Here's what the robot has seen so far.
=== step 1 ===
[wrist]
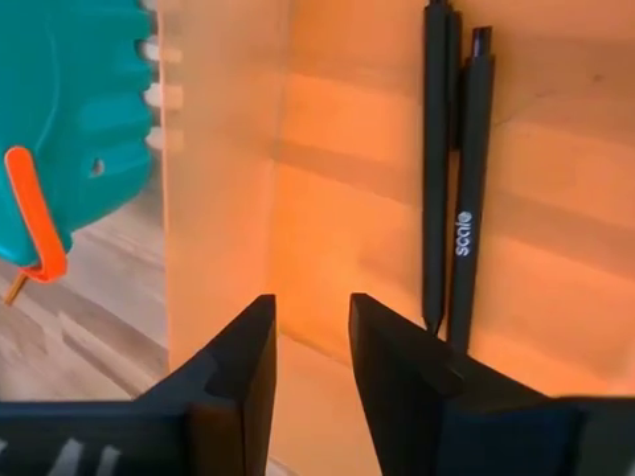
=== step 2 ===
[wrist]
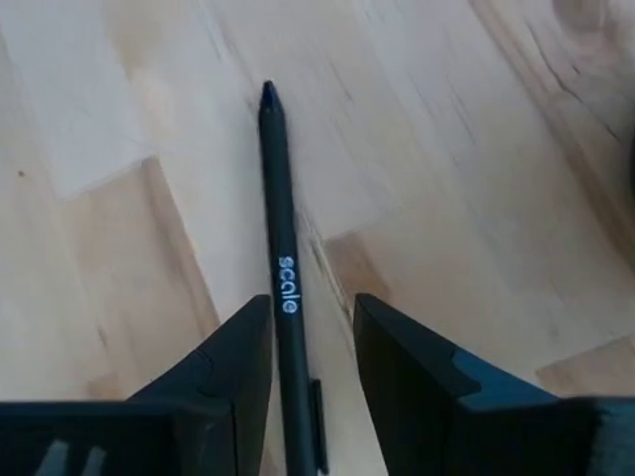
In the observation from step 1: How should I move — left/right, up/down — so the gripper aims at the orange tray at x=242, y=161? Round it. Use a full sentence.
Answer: The end effector points straight at the orange tray at x=242, y=161 after shifting 3 cm to the left and 2 cm up.
